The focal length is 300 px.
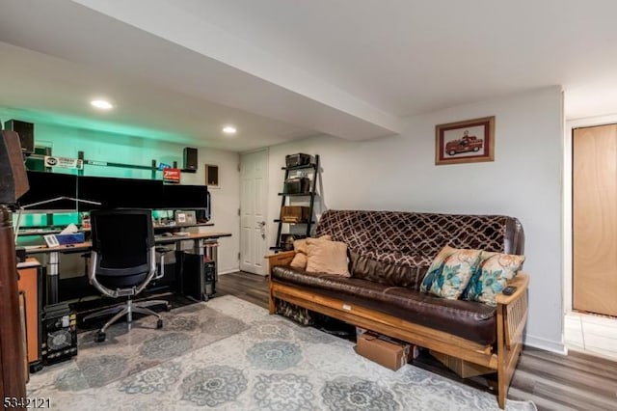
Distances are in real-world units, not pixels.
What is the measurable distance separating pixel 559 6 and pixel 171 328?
362 cm

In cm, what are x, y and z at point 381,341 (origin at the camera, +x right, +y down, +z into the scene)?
(57, 105, 234)

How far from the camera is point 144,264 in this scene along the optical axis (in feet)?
9.62

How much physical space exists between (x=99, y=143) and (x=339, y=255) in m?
3.40

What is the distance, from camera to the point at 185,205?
167 inches

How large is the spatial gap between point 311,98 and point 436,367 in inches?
88.1

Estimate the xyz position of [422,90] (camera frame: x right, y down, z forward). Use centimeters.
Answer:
(98, -99, 258)

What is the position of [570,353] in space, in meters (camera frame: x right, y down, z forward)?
(2.15, 1.22, 2.47)

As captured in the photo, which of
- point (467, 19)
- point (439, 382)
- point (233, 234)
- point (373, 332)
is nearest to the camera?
point (467, 19)

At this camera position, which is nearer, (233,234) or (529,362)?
(529,362)

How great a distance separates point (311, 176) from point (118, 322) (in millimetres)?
2866

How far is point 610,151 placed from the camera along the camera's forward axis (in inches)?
125

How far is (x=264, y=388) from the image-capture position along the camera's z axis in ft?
6.42

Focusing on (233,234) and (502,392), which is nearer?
(502,392)

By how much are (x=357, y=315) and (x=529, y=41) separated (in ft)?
7.29

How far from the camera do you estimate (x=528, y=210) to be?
2613mm

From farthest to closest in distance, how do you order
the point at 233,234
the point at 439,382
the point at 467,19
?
1. the point at 233,234
2. the point at 439,382
3. the point at 467,19

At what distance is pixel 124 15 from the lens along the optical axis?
1344 mm

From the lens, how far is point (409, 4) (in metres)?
1.47

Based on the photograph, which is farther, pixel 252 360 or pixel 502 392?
pixel 252 360

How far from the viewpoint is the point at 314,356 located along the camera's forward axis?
2361 millimetres

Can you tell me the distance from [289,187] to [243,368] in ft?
8.35

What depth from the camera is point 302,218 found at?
4168mm
